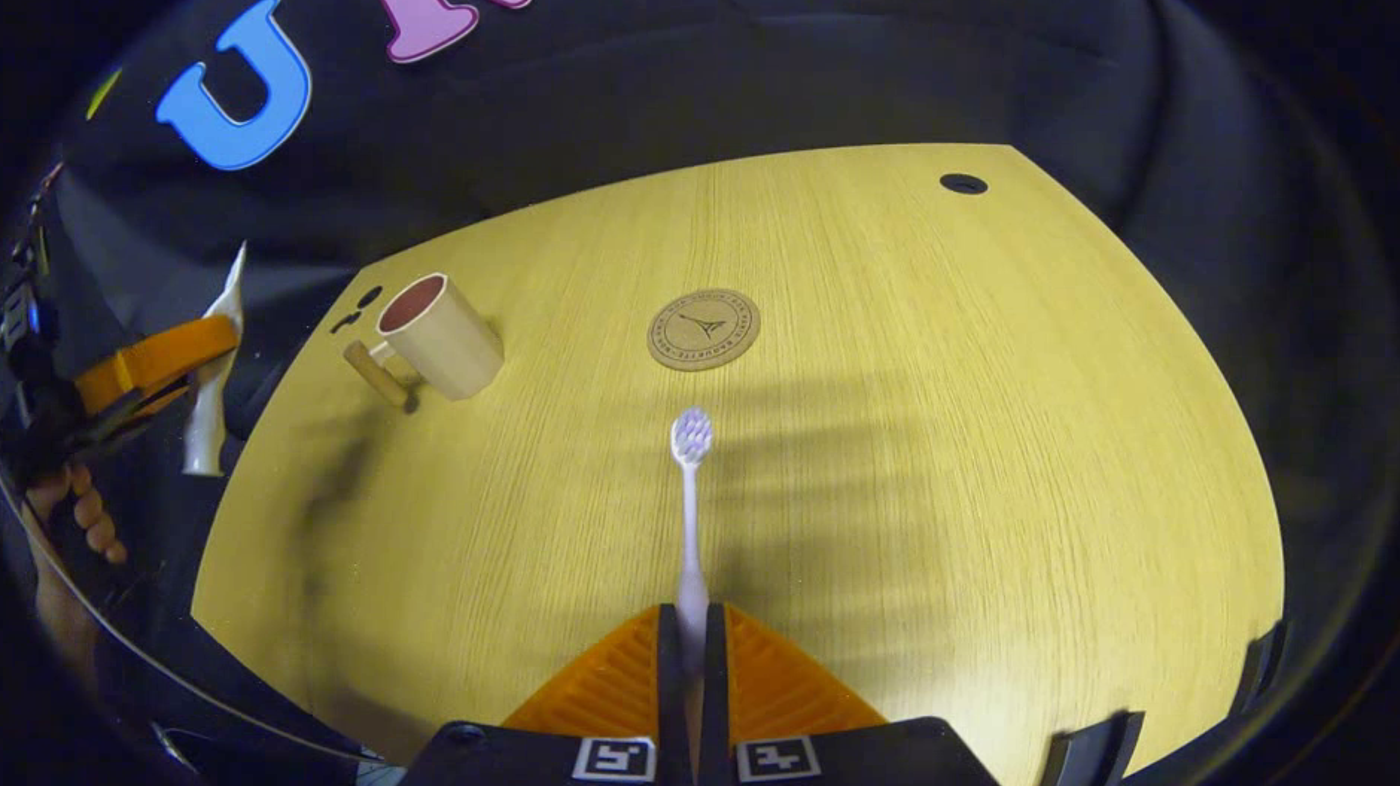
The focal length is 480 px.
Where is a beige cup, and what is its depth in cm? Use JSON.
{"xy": [440, 332], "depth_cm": 34.6}
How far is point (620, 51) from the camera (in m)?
0.38
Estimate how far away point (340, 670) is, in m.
0.26
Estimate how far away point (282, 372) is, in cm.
77.6
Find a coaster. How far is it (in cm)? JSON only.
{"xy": [703, 329], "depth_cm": 38.0}
